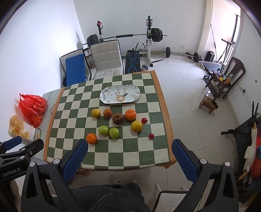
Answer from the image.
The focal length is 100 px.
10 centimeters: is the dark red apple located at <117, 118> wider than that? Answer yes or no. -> no
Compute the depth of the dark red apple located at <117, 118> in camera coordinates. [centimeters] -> approximately 52.2 centimeters
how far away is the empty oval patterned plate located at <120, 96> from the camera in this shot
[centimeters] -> approximately 65.5 centimeters
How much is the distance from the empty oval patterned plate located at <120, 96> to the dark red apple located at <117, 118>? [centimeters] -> approximately 19.0 centimeters
